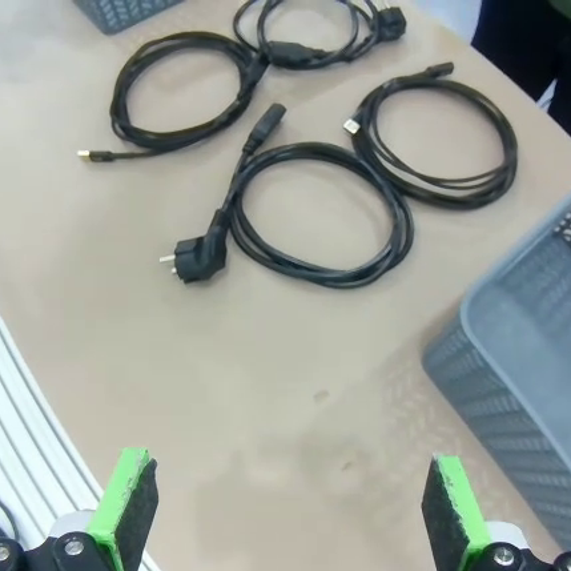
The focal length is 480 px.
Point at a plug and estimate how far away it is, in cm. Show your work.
Location: (198, 258)
Opposite edges: (171, 272), (226, 243)
Size in pixels = √((226 - 171)² + (272 - 243)²) = 62 px
Real size ≈ 5.0 cm
Depth = focal length × real size / size in pixels = 480 × 5.0 / 62 = 38.7 cm
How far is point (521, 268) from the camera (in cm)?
40.4
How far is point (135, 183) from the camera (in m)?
0.43
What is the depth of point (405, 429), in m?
0.37
